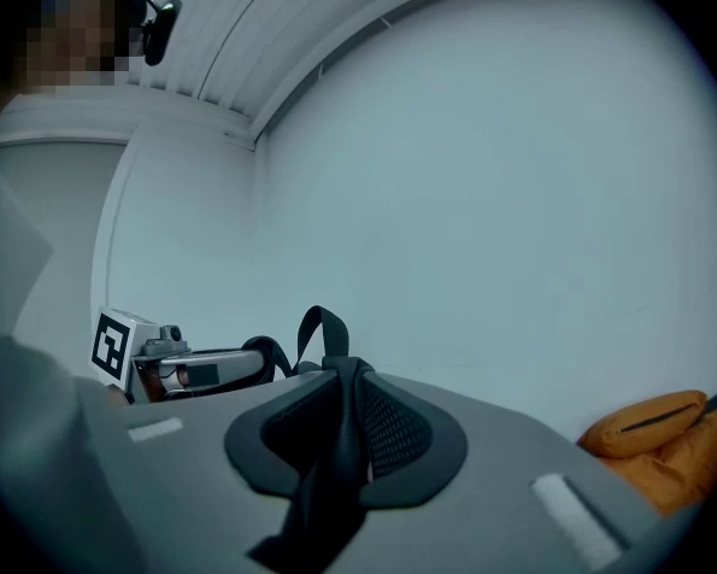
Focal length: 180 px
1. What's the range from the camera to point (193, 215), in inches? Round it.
36
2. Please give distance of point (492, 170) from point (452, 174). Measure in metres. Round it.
0.13
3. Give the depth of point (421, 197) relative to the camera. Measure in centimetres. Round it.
58
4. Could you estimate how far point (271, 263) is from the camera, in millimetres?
1117
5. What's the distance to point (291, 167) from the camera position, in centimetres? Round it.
105
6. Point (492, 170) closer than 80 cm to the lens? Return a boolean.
True
